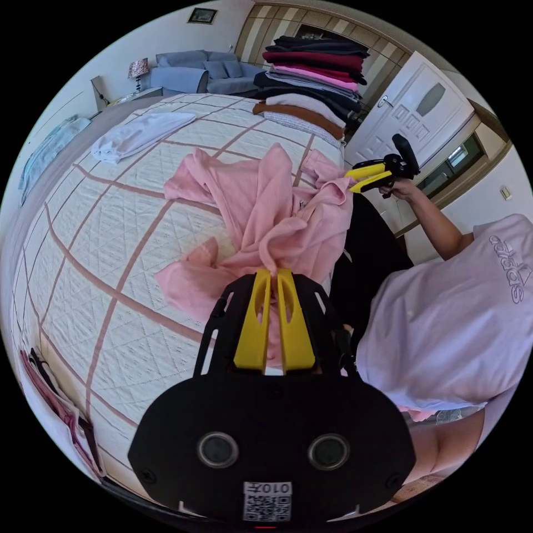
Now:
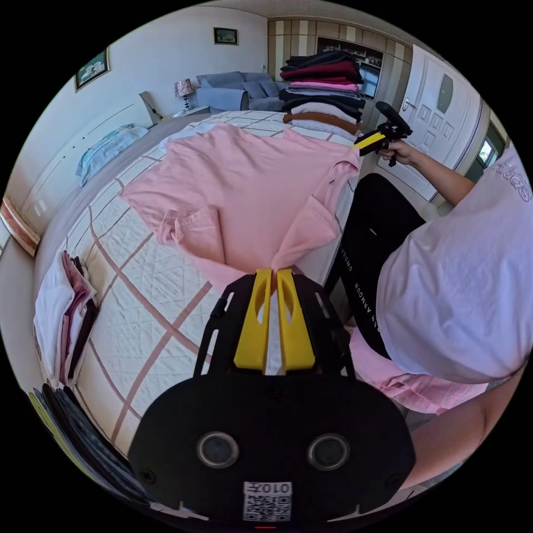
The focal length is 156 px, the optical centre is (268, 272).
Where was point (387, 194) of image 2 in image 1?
[374, 224]
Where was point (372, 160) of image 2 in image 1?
hidden
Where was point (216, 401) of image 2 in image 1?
on the gripper
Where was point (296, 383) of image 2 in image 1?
on the gripper
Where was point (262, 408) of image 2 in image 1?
on the gripper
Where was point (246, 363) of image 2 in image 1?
on the gripper
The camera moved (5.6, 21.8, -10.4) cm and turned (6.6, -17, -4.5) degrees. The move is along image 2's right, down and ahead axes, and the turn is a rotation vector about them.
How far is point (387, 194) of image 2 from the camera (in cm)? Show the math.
Match in image 1: (374, 224)
Lens distortion: too large to triangulate
Estimated depth ≈ 46.5 cm
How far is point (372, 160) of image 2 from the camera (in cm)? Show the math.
Match in image 1: hidden, so can't triangulate
Estimated depth ≈ 198.6 cm
